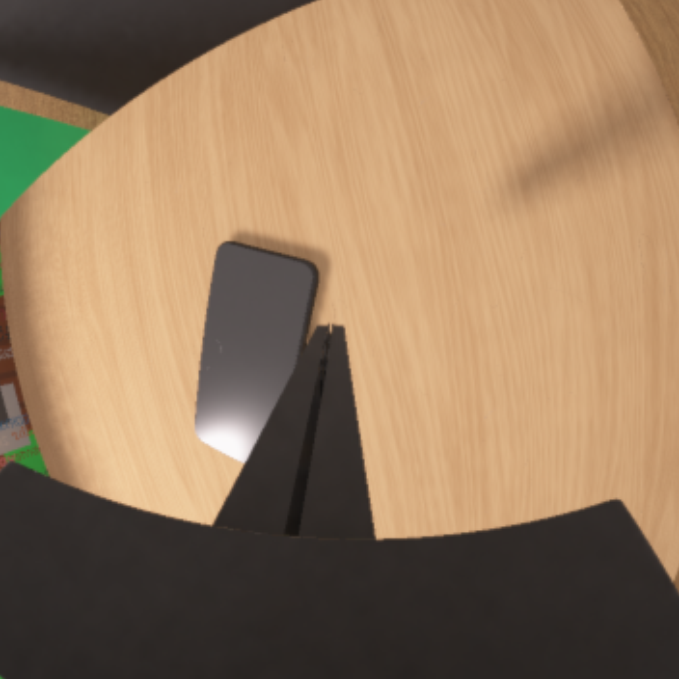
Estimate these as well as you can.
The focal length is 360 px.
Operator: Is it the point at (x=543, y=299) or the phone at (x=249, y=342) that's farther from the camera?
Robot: phone at (x=249, y=342)
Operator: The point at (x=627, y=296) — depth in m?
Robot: 0.159
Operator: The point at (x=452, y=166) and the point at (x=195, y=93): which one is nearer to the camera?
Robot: point at (x=452, y=166)
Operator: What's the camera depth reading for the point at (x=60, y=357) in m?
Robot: 0.340
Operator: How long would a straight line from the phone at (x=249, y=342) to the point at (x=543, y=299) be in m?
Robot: 0.178
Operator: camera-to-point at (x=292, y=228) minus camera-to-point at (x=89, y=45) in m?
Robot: -0.135
